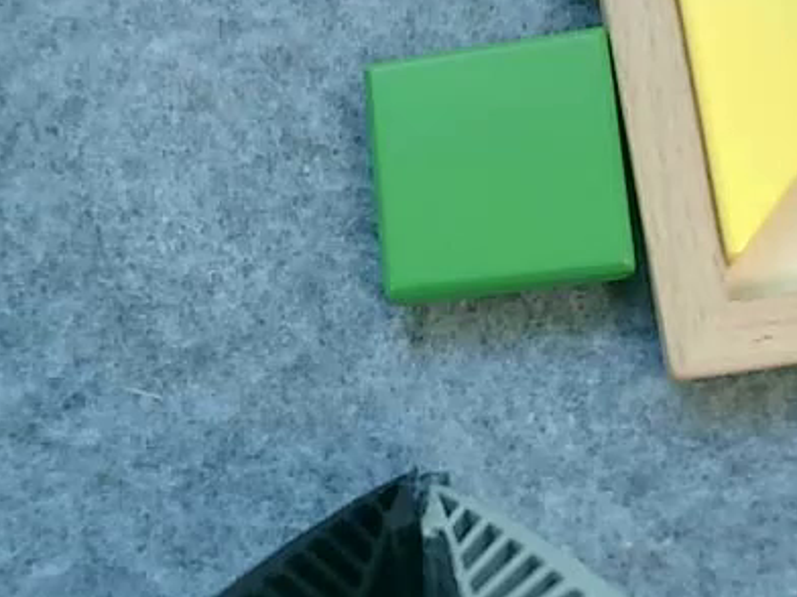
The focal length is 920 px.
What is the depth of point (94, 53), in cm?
14.3
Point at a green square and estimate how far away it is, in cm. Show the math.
Location: (501, 167)
Edge pixels: (372, 181), (620, 151)
Span in the image = √((620 − 372)² + (181 − 151)²) = 250 px
Actual span ≈ 3.4 cm
Depth = focal length × actual span / span in the image = 920 × 3.4 / 250 = 12.5 cm
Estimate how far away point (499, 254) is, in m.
0.122
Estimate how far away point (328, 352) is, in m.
0.134
